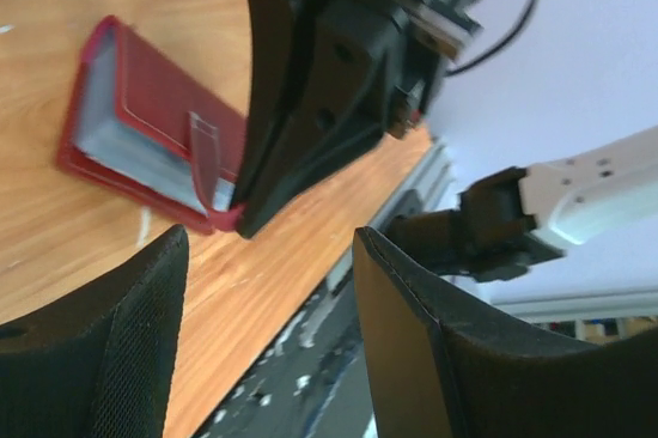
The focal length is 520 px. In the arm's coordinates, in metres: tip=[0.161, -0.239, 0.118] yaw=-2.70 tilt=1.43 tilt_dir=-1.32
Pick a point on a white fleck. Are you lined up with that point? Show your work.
White fleck: pixel (146, 211)
Where the gripper would land, going straight down: (45, 287)
Gap right in the image ~ 0.046 m
Gap up in the image ~ 0.049 m
Image right, in the arm's axes = (cos(yaw), sin(yaw)) = (cos(-2.70), sin(-2.70)) = (-0.904, -0.427)
Image up, in the arm's axes = (-sin(yaw), cos(yaw)) = (0.427, -0.904)
Move = gap right * image right + gap up * image up = 0.046 * (-0.904, -0.427) + 0.049 * (0.427, -0.904) = (-0.021, -0.064) m
Goal = tip + move = (0.161, -0.239) + (-0.021, -0.064) = (0.140, -0.303) m
Distance to move = sqrt((-0.021)**2 + (-0.064)**2) = 0.067 m
Lined up (within 0.02 m)? 0.067 >= 0.02, so no
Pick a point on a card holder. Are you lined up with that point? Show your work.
Card holder: pixel (153, 133)
Where the gripper would land, going straight down: (45, 287)
Gap right in the image ~ 0.011 m
Gap up in the image ~ 0.066 m
Image right, in the arm's axes = (cos(yaw), sin(yaw)) = (cos(-2.70), sin(-2.70)) = (-0.904, -0.427)
Image up, in the arm's axes = (-sin(yaw), cos(yaw)) = (0.427, -0.904)
Move = gap right * image right + gap up * image up = 0.011 * (-0.904, -0.427) + 0.066 * (0.427, -0.904) = (0.018, -0.064) m
Goal = tip + move = (0.161, -0.239) + (0.018, -0.064) = (0.179, -0.303) m
Distance to move = sqrt(0.018**2 + (-0.064)**2) = 0.066 m
Lined up (within 0.02 m)? 0.066 >= 0.02, so no
